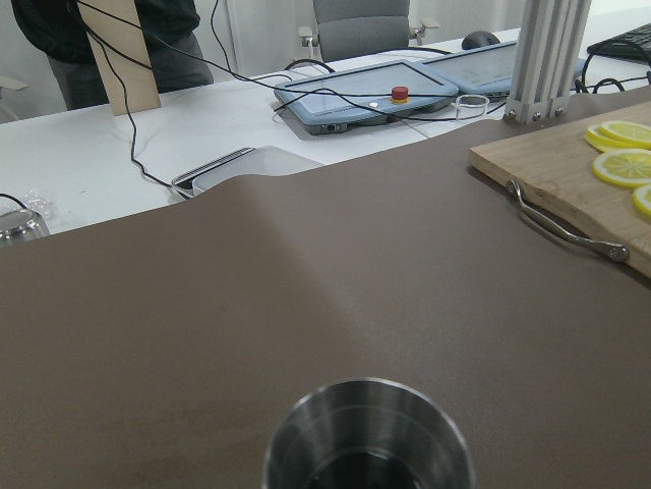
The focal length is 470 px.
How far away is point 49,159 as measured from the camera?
78.5cm

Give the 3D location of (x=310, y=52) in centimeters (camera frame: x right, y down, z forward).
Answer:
(-7.0, -88.5, 215.2)

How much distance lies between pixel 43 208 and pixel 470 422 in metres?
0.635

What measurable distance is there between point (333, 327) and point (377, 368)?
0.137 feet

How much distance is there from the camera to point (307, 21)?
2314mm

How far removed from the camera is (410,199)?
0.419 meters

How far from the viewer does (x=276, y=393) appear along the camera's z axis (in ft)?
0.858

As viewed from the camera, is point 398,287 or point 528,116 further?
point 528,116

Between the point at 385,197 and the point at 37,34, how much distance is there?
99.7cm

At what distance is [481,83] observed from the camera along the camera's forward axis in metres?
0.880

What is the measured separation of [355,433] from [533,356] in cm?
14.4

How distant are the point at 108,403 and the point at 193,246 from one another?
14.8 cm

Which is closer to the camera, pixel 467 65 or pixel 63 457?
pixel 63 457

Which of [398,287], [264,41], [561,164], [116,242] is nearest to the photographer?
[398,287]

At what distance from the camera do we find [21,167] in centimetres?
76.5

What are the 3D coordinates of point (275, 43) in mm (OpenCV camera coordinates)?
(-248, -994, 2306)

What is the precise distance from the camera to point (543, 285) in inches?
12.58

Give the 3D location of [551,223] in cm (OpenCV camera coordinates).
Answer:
(17.3, -1.8, 36.2)

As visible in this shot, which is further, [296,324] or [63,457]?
[296,324]

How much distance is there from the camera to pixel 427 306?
0.310m

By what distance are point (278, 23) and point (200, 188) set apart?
1.940 meters

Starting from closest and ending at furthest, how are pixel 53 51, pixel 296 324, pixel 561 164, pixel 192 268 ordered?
pixel 296 324 → pixel 192 268 → pixel 561 164 → pixel 53 51

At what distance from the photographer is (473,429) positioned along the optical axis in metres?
0.238
